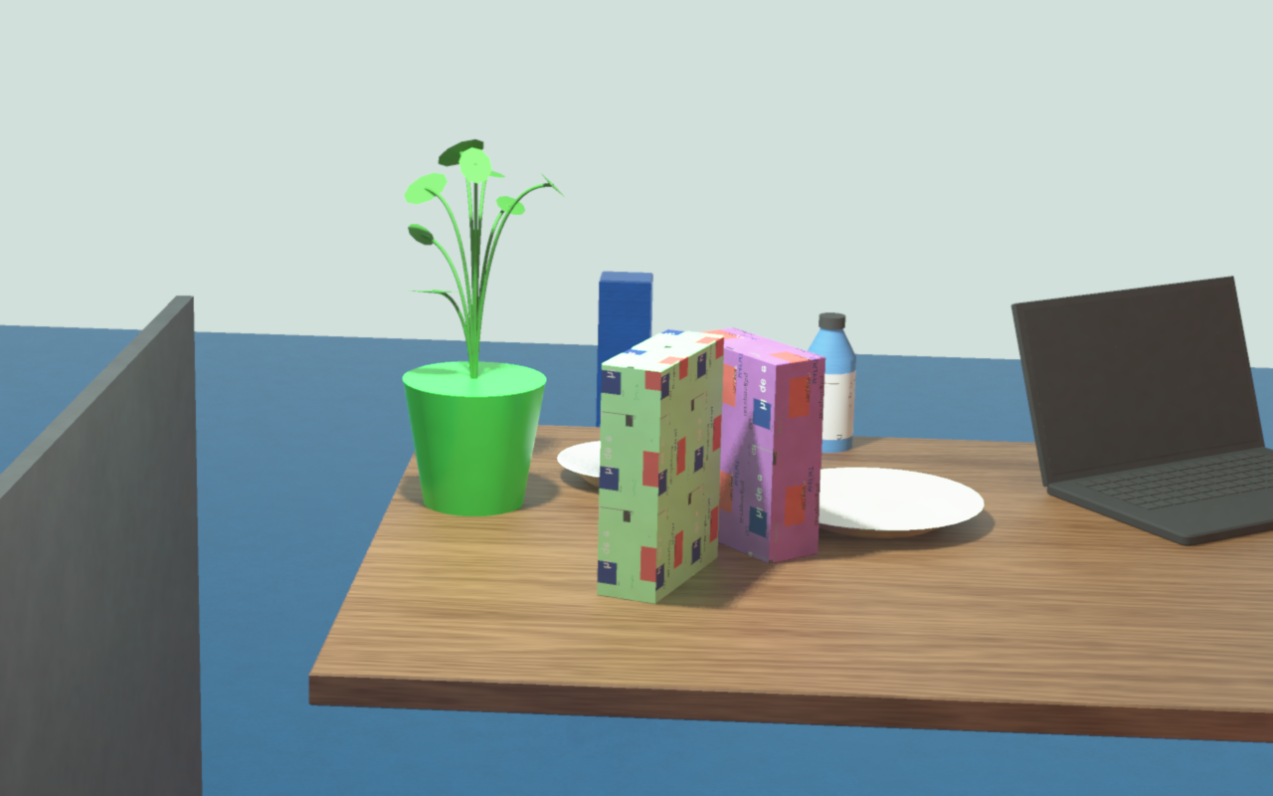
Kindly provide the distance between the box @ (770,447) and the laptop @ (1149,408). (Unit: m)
My estimate is 0.57 m.
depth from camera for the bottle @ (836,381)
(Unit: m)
Approximately 3.08 m.
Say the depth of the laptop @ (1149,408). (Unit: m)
The laptop @ (1149,408) sits about 3.04 m away.
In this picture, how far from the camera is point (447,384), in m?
Close to 2.82 m.
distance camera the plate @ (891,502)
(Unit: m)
Its depth is about 2.90 m.
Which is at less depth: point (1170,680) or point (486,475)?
The nearer one is point (1170,680).
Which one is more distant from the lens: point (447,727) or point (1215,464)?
That's point (447,727).
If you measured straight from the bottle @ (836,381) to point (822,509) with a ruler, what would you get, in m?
They're about 0.25 m apart.
